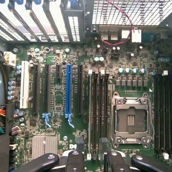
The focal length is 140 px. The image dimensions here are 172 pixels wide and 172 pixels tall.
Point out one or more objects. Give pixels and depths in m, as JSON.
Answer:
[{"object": "socket", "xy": [130, 120], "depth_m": 0.263}]

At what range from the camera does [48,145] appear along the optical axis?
0.252 m

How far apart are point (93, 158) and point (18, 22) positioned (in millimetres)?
249

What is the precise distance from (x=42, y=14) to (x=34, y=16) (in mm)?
12

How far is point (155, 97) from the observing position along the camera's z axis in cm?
26.5

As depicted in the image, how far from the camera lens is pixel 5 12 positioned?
17.3cm

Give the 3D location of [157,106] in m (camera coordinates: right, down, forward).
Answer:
(0.133, 0.038, 0.262)

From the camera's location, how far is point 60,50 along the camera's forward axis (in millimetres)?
273

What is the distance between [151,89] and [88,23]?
16.8cm

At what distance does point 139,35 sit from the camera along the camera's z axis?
0.246m

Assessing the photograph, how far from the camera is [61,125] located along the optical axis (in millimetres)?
263

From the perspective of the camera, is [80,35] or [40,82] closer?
[80,35]

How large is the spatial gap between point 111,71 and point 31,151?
0.700ft

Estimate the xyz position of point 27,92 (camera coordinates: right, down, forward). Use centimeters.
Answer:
(-11.0, 1.2, 26.2)

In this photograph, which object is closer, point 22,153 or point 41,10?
point 41,10

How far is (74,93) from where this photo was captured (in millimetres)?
267

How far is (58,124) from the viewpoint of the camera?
10.35 inches

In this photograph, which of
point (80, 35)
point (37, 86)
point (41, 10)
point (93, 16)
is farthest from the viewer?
point (37, 86)
